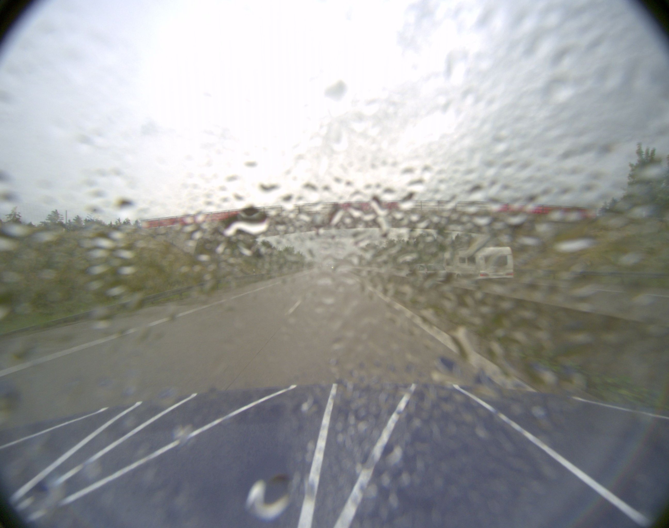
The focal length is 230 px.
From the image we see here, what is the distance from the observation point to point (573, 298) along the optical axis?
32.5 ft

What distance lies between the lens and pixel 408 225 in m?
28.7

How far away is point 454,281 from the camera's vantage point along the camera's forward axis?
478 inches

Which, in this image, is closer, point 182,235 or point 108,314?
point 108,314

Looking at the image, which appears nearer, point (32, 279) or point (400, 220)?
point (32, 279)

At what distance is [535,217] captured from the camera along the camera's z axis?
26.5 m

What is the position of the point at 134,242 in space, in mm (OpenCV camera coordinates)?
(-17403, -2070, 20321)

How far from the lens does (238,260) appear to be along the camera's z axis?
36.2 meters

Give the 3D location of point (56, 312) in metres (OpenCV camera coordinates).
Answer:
(-11.51, 1.87, 9.69)

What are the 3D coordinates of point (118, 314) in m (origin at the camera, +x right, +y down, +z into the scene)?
(-7.87, 1.73, 8.50)

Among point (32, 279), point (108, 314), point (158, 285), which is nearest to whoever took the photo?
point (108, 314)

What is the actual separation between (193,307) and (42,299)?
237 inches

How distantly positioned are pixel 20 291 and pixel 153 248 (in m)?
12.5

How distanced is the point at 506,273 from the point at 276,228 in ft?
76.5

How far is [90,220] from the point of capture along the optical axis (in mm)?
79160

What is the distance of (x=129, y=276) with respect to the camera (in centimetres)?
1510

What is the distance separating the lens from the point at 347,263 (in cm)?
405

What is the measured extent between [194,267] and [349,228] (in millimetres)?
17429

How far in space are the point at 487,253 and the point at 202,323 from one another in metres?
15.6

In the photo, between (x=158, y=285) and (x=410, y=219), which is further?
(x=410, y=219)

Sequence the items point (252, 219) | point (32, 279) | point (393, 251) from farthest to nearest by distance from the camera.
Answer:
point (393, 251) → point (252, 219) → point (32, 279)

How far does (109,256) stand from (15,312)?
828cm

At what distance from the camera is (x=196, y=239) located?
26.6 m
